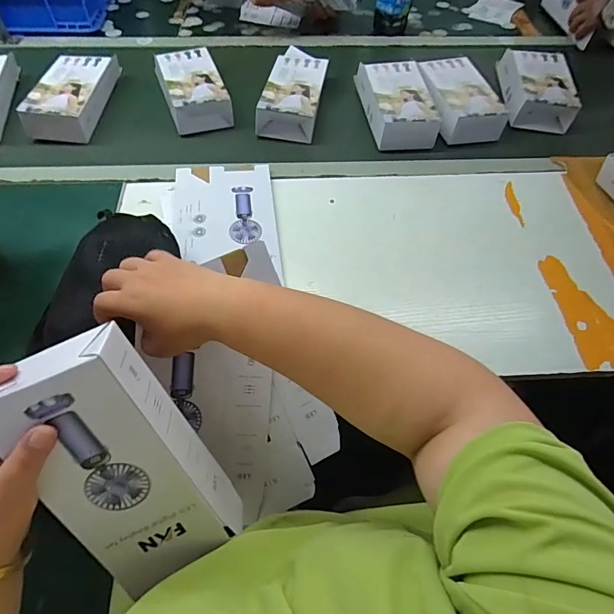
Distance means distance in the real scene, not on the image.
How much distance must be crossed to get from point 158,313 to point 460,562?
0.288 metres

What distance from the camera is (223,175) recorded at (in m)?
0.644

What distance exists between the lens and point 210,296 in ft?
1.179

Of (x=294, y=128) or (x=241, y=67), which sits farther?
(x=241, y=67)

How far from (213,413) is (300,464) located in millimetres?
118

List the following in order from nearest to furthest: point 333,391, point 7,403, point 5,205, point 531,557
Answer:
1. point 531,557
2. point 7,403
3. point 333,391
4. point 5,205

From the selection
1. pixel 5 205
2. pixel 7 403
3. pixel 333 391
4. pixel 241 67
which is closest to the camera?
pixel 7 403

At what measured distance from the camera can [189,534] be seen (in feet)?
1.144

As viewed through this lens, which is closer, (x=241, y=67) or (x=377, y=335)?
(x=377, y=335)

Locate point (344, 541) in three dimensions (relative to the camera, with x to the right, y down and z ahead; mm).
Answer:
(28, 177, 316)

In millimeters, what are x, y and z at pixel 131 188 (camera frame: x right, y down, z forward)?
(-272, -184, 651)

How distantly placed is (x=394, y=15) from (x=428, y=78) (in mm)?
251

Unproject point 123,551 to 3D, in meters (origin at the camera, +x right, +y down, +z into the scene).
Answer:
(-0.148, 0.196, 0.337)

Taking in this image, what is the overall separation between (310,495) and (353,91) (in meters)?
0.704

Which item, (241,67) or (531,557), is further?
(241,67)

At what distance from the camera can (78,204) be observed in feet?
2.058

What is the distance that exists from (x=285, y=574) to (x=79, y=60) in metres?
0.866

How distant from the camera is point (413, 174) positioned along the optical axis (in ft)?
2.206

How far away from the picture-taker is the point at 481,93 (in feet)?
2.295

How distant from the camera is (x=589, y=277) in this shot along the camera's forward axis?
22.11 inches

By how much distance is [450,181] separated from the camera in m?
0.654

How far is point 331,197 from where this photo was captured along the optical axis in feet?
2.107

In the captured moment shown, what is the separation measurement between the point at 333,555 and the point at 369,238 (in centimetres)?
41.8
